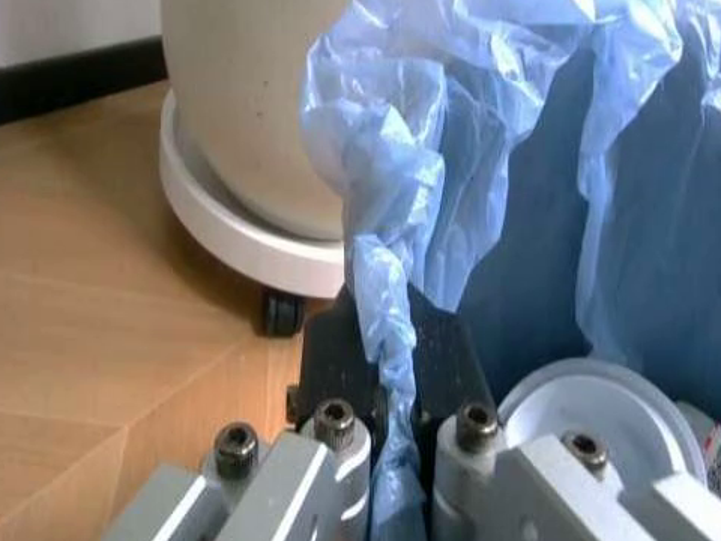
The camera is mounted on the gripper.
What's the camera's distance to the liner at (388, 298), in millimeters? about 103 millimeters
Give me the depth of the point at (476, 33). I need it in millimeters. about 119 millimeters
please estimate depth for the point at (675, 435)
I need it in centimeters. about 20.3 centimeters
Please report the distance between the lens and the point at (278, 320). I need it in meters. about 0.591 meters
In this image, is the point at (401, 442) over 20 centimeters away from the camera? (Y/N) N
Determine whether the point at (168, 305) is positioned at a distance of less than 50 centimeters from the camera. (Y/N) N
